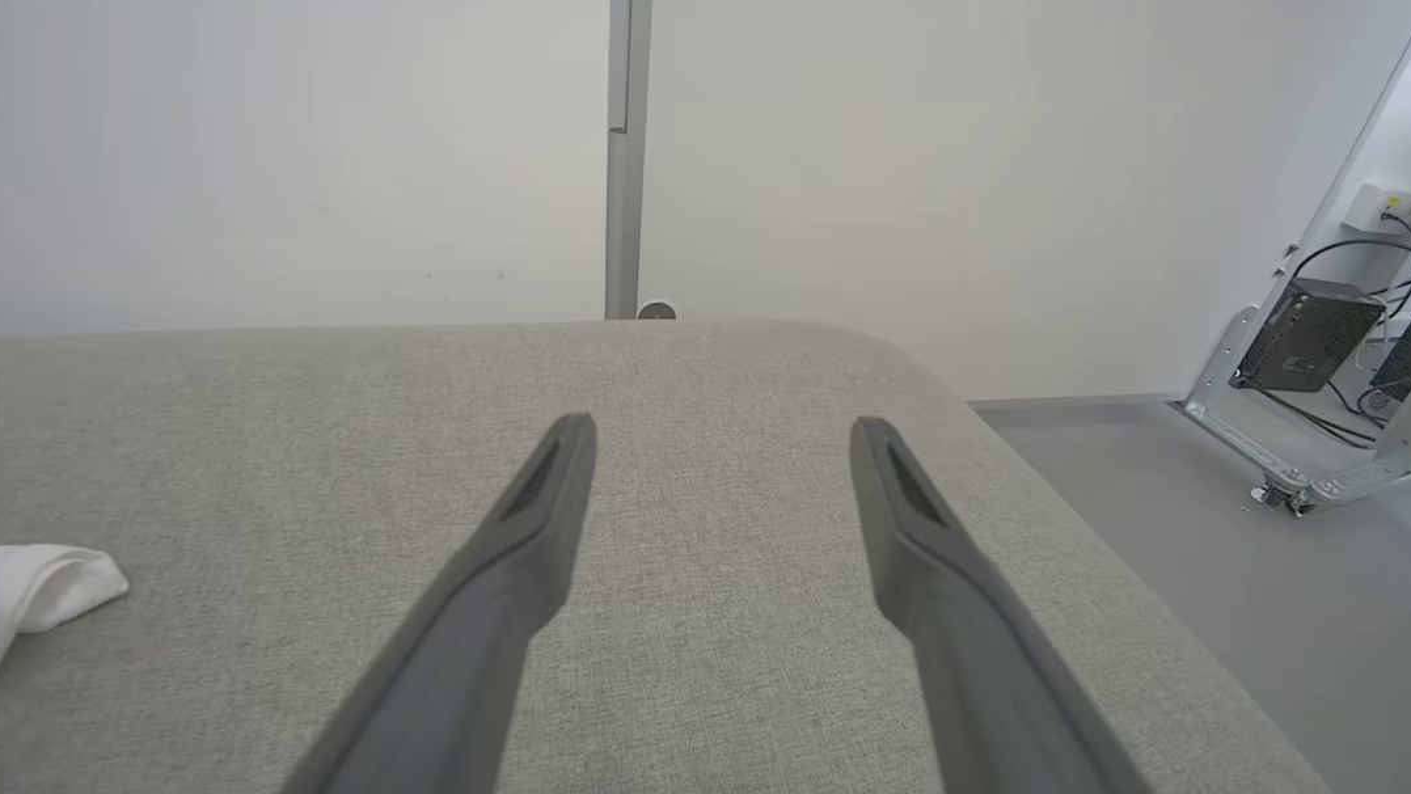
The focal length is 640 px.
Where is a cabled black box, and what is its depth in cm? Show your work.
Position in the image: (1306, 337)
Edge pixels: (1272, 389), (1347, 283)
Apparent span = sqrt((1347 - 1272)^2 + (389 - 283)^2) = 130 px
Physical span ≈ 23.9 cm
Depth = focal length * physical span / apparent span = 640 * 23.9 / 130 = 117.7 cm
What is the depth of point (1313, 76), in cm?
78.4
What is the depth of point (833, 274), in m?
0.77
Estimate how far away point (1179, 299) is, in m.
0.93
